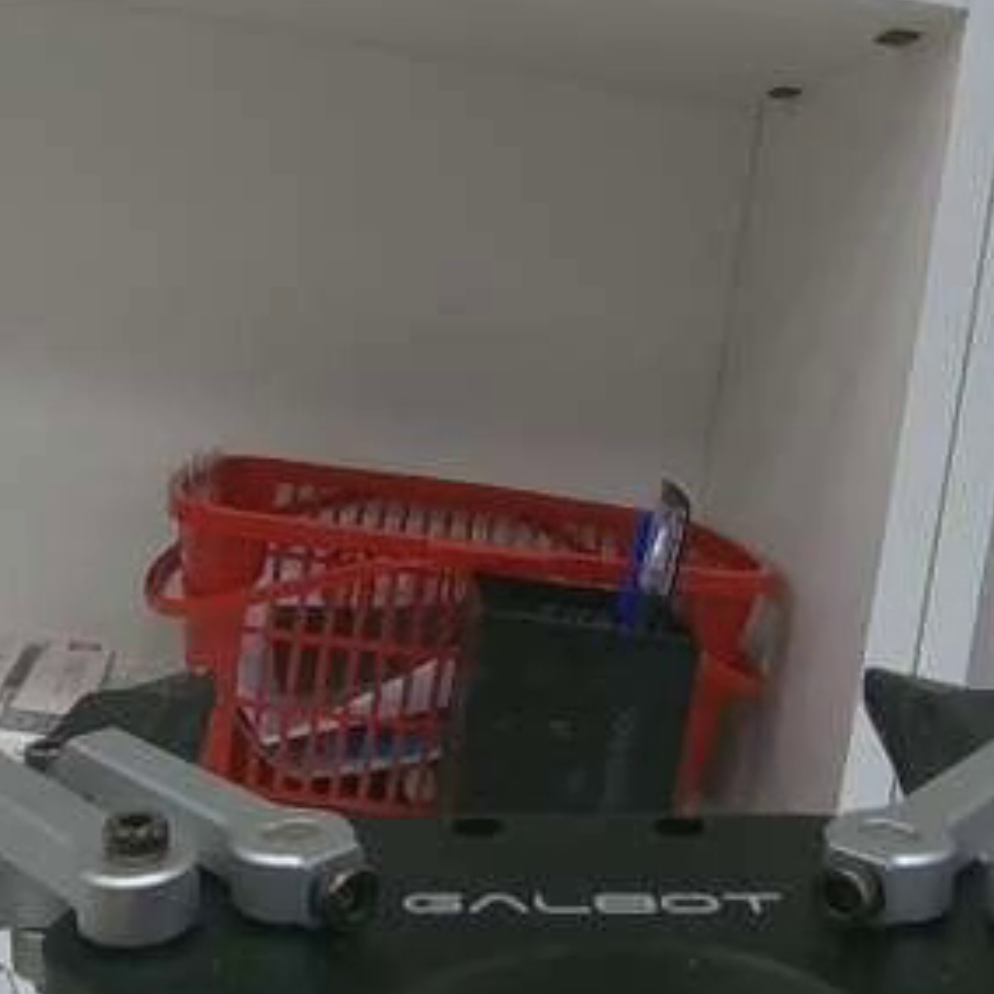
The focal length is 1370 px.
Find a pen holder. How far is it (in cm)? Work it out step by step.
Position in the image: (575, 701)
Edge pixels: (460, 691), (685, 722)
Apparent size = √((685 − 460)² + (722 − 691)²) = 227 px
Physical size ≈ 7.3 cm
Depth = focal length × physical size / apparent size = 1370 × 7.3 / 227 = 44.1 cm
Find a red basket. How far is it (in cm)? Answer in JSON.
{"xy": [309, 579], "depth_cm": 50.7}
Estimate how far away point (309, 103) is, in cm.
67.8
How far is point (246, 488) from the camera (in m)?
0.662
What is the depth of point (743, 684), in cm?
53.5
